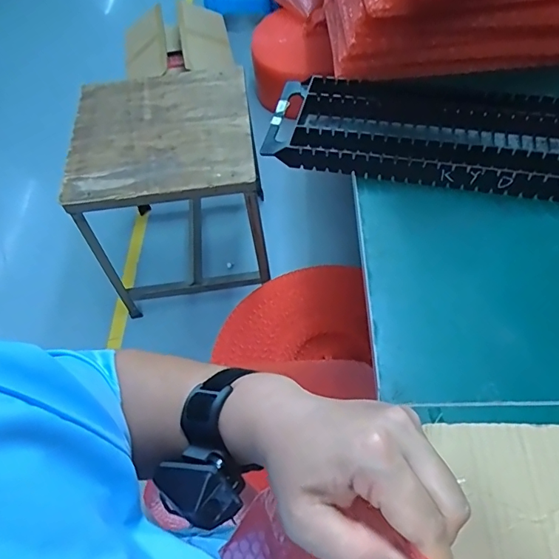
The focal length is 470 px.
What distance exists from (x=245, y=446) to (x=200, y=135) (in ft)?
2.797

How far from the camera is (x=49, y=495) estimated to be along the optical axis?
0.208 m

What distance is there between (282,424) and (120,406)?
14.0cm

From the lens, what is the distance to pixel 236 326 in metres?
1.077

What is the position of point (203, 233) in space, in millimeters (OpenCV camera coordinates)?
(-242, -148, 1487)

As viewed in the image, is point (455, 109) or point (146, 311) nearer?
point (455, 109)

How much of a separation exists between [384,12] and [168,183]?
581mm

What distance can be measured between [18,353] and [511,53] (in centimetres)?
65.0

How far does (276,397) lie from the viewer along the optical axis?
29.4 cm

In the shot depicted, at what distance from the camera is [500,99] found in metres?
0.554

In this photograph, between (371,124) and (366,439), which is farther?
(371,124)

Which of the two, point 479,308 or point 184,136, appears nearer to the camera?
point 479,308

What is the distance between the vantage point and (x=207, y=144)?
39.54 inches

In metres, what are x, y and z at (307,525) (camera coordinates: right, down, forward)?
(0.014, 0.122, 0.230)

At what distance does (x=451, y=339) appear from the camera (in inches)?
16.68

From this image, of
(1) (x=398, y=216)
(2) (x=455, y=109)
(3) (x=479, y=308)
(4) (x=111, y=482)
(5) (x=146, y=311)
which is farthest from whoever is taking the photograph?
(5) (x=146, y=311)

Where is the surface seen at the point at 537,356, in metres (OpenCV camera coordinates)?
(0.231, 0.068, 0.415)

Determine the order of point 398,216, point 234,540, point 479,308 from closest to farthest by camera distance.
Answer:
point 234,540
point 479,308
point 398,216

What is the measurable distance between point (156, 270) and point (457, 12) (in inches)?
49.34

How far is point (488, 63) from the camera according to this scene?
0.618 m

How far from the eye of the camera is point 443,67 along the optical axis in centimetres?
62.1

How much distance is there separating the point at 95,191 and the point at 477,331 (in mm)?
810

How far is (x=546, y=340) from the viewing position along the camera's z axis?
1.385 ft
